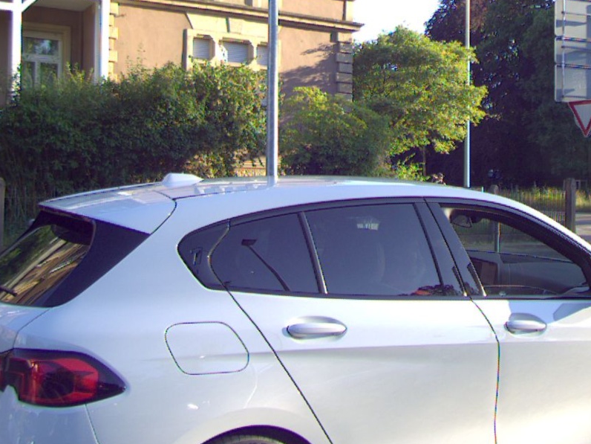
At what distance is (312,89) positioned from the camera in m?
17.4

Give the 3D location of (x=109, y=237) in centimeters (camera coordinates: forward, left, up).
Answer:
(249, 62, -5)

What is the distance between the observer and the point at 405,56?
21763 millimetres

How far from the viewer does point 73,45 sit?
18.8 meters

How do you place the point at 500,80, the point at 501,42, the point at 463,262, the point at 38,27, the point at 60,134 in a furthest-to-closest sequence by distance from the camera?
the point at 500,80 → the point at 501,42 → the point at 38,27 → the point at 60,134 → the point at 463,262

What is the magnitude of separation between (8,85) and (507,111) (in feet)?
169

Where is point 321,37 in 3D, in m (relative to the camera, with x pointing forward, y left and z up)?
(20.86, -0.76, 5.13)

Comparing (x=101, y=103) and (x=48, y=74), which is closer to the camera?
(x=101, y=103)

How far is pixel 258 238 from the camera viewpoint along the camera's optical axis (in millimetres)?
2644

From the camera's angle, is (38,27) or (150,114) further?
(38,27)

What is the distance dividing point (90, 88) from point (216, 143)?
138 inches

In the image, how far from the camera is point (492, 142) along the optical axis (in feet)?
198

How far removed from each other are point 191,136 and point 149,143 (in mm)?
958

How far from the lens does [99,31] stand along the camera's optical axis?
1725cm

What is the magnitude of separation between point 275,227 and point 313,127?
13.1 m

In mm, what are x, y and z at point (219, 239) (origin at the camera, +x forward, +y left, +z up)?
(2648, 270, -56)

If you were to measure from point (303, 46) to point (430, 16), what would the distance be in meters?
46.5

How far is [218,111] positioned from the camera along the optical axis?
1584 cm

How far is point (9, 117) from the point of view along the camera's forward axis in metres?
13.6

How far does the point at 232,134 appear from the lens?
15.9 metres

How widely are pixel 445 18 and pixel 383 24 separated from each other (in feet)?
132

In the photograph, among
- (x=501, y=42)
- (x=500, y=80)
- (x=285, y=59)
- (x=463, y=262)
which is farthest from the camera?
(x=500, y=80)

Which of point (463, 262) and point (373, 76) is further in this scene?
point (373, 76)
